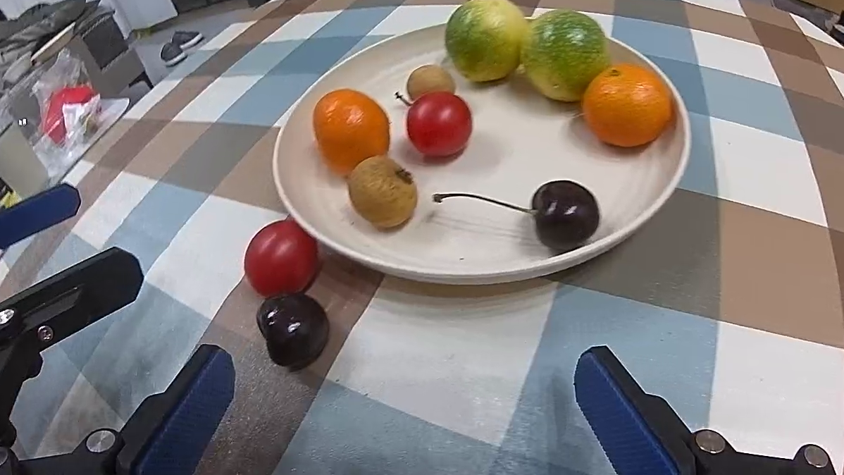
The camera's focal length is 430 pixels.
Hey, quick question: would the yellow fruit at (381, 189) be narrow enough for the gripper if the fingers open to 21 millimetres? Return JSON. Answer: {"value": false}
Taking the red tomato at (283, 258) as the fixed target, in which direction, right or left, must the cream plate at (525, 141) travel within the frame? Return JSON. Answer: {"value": "left"}
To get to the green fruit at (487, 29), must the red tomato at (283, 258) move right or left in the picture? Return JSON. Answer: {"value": "right"}
